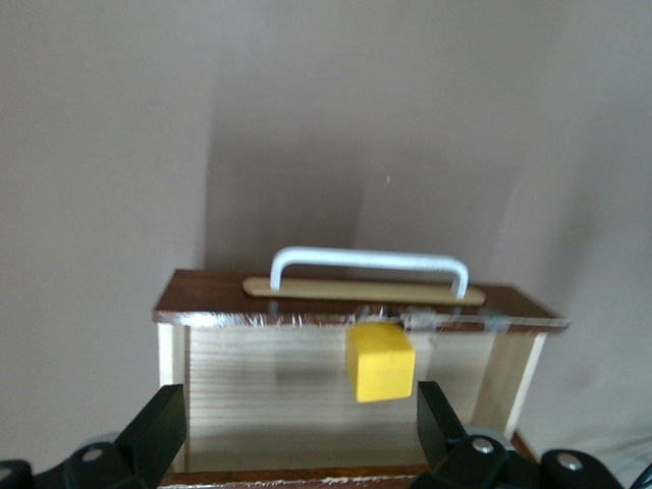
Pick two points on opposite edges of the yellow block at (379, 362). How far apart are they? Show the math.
True span ≈ 5.7 cm
Endpoints: (345, 362), (415, 362)
Span in pixels = 415 - 345 = 70 px
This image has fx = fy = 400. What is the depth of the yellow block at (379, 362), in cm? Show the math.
Depth = focal length · true span / span in pixels = 400 · 5.7 / 70 = 32.6 cm
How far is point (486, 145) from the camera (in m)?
0.444
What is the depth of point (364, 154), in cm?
42.6
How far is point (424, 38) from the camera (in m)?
0.390
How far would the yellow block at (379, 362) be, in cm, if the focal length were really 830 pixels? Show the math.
Depth = focal length · true span / span in pixels = 830 · 5.7 / 70 = 67.6 cm
